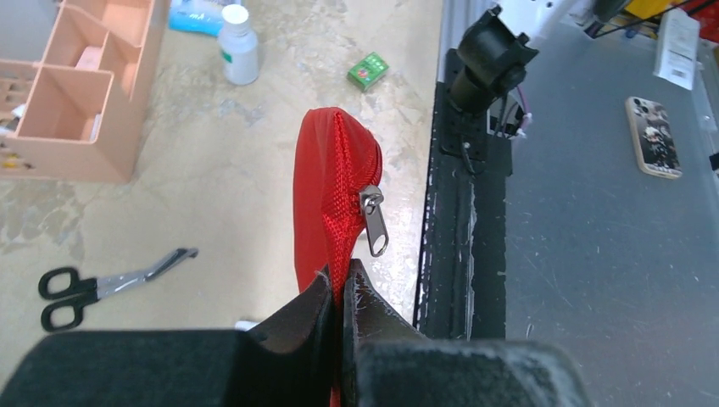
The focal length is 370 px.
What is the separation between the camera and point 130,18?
0.467 meters

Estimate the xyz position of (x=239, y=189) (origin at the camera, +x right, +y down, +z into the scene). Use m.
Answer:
(-0.151, -0.021, 0.439)

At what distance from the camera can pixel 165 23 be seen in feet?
1.638

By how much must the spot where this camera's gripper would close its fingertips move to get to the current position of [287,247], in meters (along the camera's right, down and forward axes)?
(-0.082, 0.022, 0.277)

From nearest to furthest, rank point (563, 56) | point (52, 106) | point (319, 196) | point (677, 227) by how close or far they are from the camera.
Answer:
point (319, 196)
point (52, 106)
point (677, 227)
point (563, 56)

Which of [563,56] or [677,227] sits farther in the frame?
[563,56]

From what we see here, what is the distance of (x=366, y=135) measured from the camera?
0.124 meters

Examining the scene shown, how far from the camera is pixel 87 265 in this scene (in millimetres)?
372

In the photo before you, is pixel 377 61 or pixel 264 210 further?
pixel 377 61

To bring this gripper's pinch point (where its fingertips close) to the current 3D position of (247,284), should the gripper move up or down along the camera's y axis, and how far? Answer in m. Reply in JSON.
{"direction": "down", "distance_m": 0.060}

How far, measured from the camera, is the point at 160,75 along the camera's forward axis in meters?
0.472

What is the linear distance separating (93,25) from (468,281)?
524mm

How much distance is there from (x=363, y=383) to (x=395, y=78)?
57.0cm

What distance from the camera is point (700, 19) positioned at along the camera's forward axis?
771mm

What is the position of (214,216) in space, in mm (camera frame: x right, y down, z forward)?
(-173, 11, 420)

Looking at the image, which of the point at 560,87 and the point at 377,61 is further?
the point at 560,87

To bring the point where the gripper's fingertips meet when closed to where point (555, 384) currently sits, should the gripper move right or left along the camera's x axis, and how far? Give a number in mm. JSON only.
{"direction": "right", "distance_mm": 24}

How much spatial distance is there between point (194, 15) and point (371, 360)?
23.58 inches

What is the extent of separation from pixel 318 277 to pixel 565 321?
17.63 inches

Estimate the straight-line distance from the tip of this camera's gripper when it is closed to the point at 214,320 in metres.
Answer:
0.291

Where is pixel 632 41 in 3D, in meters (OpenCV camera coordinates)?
(0.530, -0.326, 0.713)

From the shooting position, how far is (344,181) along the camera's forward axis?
4.62 inches

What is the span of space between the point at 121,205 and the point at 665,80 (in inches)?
36.40

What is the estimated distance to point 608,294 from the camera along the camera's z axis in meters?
0.488

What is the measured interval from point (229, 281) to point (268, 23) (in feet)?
1.271

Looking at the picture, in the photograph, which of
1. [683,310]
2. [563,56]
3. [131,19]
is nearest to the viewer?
[131,19]

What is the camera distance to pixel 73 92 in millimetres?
385
